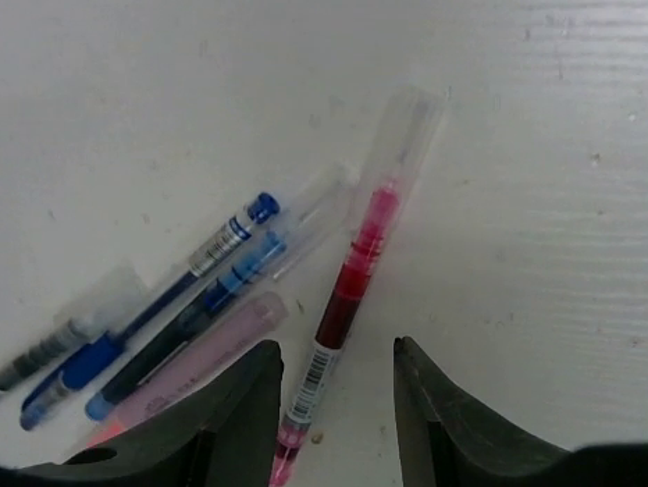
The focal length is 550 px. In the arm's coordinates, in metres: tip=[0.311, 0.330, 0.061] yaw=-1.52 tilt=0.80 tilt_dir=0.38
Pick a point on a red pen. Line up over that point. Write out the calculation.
Red pen: pixel (351, 290)
Spot straight below the gripper: (369, 328)
Offset right in the image ≈ -0.004 m
Offset up in the image ≈ 0.013 m
Image right, in the arm's axes = (cos(yaw), sin(yaw)) = (cos(-1.52), sin(-1.52)) = (0.051, -0.999)
Image up, in the arm's axes = (-sin(yaw), cos(yaw)) = (0.999, 0.051)
Move = offset right × image right + offset up × image up = -0.004 × (0.051, -0.999) + 0.013 × (0.999, 0.051) = (0.013, 0.005) m
Target = tip + move = (0.311, 0.330) + (0.013, 0.005) = (0.324, 0.335) m
Distance to move = √(0.013² + 0.005²) = 0.014 m
Already lined up (within 0.02 m)? 0.014 < 0.02, so yes
